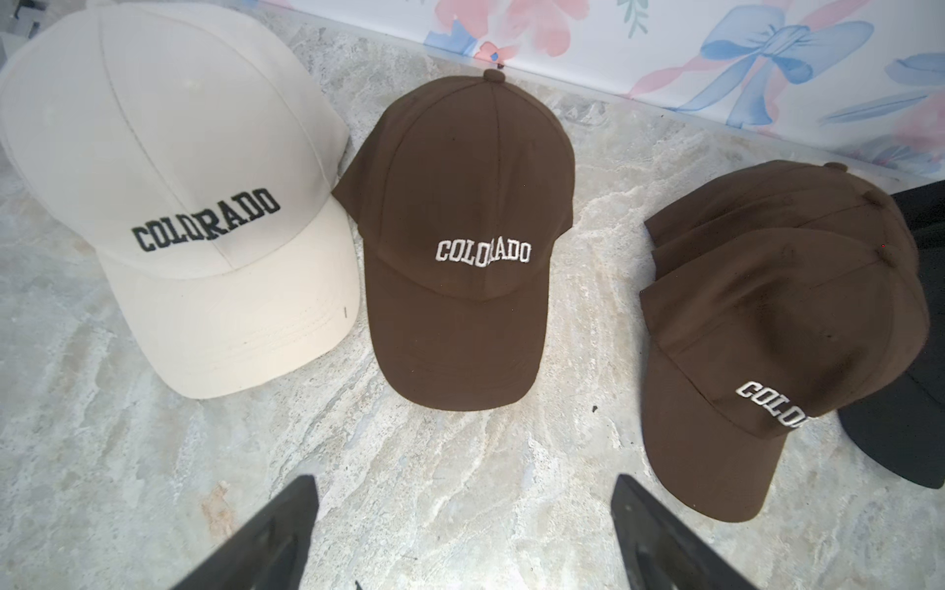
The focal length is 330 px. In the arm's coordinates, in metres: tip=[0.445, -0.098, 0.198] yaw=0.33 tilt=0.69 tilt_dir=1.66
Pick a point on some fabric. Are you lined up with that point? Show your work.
Fabric: at (175, 133)
Going straight down, the gripper lands at: (422, 411)
Error right in the picture ≈ -0.140 m
Error up in the picture ≈ 0.146 m
Picture right, in the arm's axes = (cos(yaw), sin(yaw)) = (cos(0.33), sin(0.33)) = (0.946, 0.324)
Picture up, in the arm's axes = (-sin(yaw), cos(yaw)) = (-0.324, 0.946)
Move = error right × picture right + error up × picture up = -0.140 × (0.946, 0.324) + 0.146 × (-0.324, 0.946) = (-0.180, 0.093) m
Goal = tip + move = (0.445, -0.098) + (-0.180, 0.093) = (0.265, -0.005) m
Distance to move = √((-0.180)² + 0.093²) = 0.203 m
Lined up (within 0.02 m)? 0.203 ≥ 0.02, so no
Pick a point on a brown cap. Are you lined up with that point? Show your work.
Brown cap: at (454, 189)
Going straight down, the gripper lands at: (422, 411)
Error right in the picture ≈ 0.011 m
Error up in the picture ≈ 0.139 m
Picture right, in the arm's axes = (cos(yaw), sin(yaw)) = (cos(0.33), sin(0.33)) = (0.946, 0.324)
Picture up, in the arm's axes = (-sin(yaw), cos(yaw)) = (-0.324, 0.946)
Move = error right × picture right + error up × picture up = 0.011 × (0.946, 0.324) + 0.139 × (-0.324, 0.946) = (-0.035, 0.135) m
Goal = tip + move = (0.445, -0.098) + (-0.035, 0.135) = (0.410, 0.037) m
Distance to move = √((-0.035)² + 0.135²) = 0.139 m
Lined up (within 0.02 m)? 0.139 ≥ 0.02, so no
